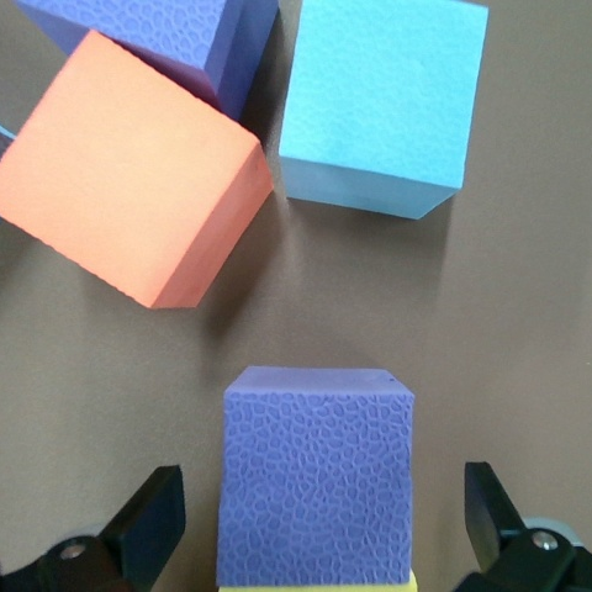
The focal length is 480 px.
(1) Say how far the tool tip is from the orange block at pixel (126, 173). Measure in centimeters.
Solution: 11.5 centimeters
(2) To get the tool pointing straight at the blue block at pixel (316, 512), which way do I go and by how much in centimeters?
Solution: 0.1 centimeters left / 0.3 centimeters down
